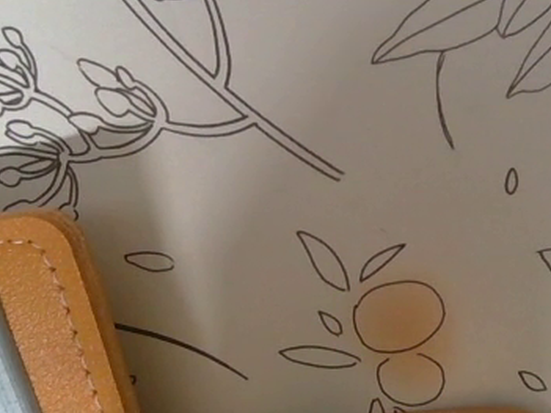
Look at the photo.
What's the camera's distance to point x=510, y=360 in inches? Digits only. 3
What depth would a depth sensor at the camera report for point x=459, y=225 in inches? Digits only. 3
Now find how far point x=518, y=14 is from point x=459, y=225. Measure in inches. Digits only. 1
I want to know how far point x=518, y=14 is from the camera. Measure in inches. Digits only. 3
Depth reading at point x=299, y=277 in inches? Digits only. 3
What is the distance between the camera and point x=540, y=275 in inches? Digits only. 3
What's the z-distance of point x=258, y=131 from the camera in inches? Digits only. 3
